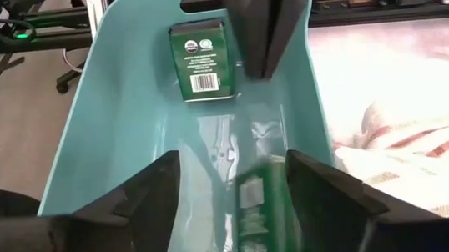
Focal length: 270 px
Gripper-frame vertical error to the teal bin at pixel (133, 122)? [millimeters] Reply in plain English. Move the gripper 59 millimetres down.
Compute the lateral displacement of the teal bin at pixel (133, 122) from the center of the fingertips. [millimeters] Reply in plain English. Approximately 96 millimetres to the left.
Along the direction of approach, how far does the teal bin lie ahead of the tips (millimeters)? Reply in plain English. The teal bin: 186 millimetres.
